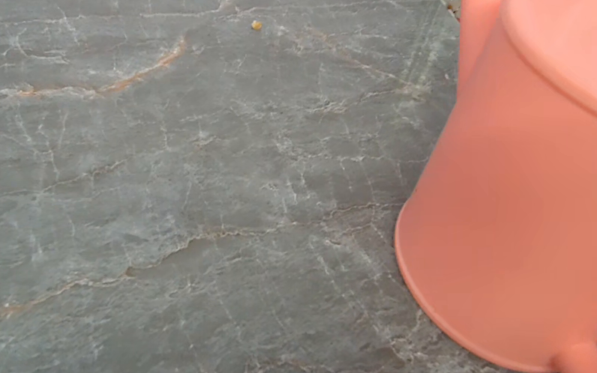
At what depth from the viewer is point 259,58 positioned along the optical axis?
0.328 metres

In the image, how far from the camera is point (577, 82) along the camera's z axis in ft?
0.495

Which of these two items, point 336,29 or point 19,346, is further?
point 336,29

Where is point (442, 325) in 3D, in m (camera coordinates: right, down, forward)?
(0.058, 0.053, 0.222)

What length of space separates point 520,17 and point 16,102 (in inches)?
9.66

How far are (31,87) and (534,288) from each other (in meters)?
0.263

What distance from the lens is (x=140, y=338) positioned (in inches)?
7.63

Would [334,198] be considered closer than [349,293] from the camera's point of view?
No

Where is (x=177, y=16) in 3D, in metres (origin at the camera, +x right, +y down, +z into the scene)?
(-0.087, -0.114, 0.346)

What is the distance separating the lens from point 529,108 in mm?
164

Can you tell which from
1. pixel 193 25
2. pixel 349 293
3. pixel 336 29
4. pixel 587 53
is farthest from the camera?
pixel 336 29

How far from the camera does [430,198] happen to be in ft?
0.710

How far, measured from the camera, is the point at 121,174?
0.799ft

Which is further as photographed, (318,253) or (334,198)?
(334,198)

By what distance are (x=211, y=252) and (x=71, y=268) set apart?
60mm

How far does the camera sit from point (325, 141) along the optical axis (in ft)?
0.947

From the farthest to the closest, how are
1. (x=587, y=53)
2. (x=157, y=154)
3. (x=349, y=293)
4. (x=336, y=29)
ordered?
(x=336, y=29) → (x=157, y=154) → (x=349, y=293) → (x=587, y=53)

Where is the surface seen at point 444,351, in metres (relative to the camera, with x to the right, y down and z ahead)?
(0.057, 0.062, 0.219)

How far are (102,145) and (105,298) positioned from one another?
8.6 centimetres

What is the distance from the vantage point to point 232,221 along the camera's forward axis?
0.239 meters

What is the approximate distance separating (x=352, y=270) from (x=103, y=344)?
111mm

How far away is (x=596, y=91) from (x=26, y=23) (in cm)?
31.6

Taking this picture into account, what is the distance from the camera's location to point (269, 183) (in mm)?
259
